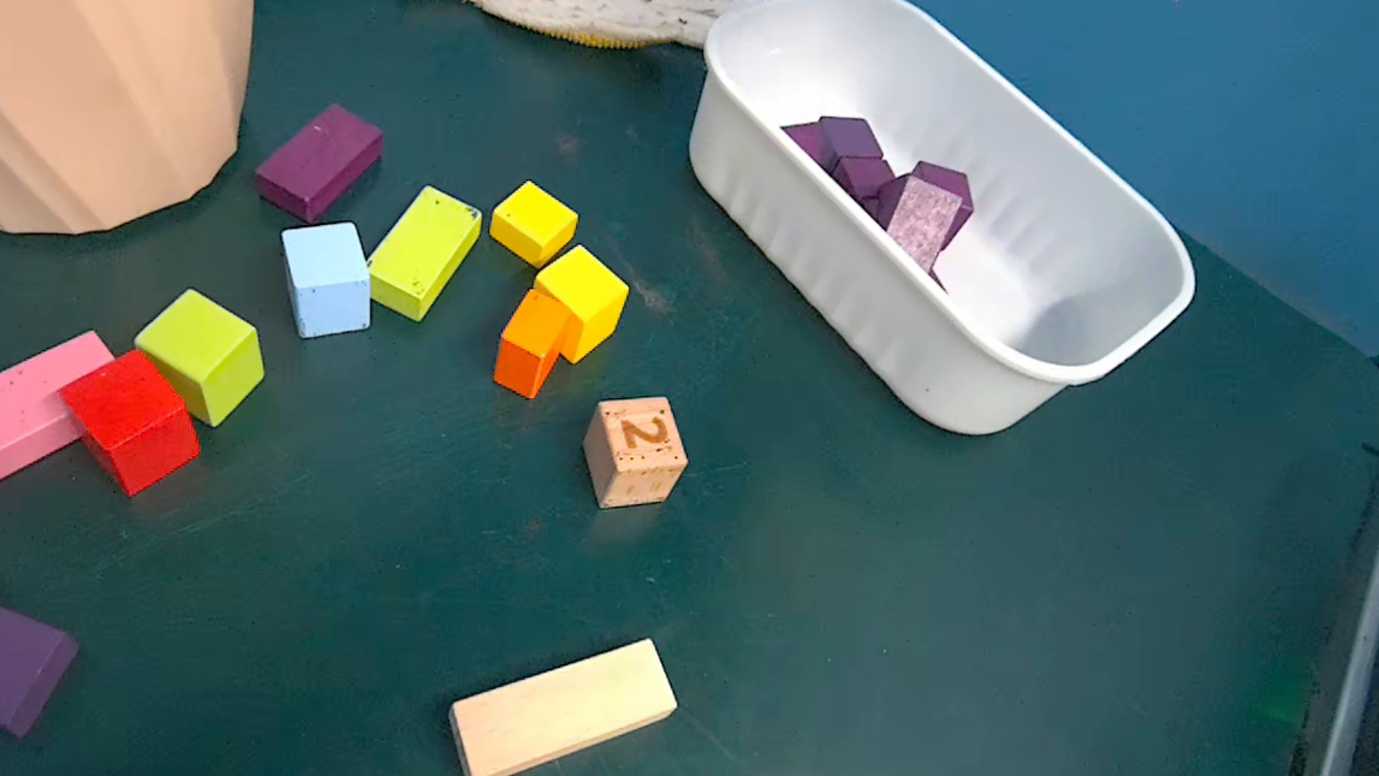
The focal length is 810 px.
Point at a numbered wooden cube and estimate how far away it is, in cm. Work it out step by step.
Position in the image: (631, 428)
Edges: (624, 400), (645, 504)
Size in the image = √((645 − 624)² + (504 − 400)²) = 106 px
Physical size ≈ 4.0 cm
Distance = focal length × physical size / size in the image = 810 × 4.0 / 106 = 30.6 cm
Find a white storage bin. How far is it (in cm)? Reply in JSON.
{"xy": [1064, 268], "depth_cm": 44.1}
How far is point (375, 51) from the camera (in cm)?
43.0
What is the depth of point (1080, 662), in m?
0.34
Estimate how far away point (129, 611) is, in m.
0.27
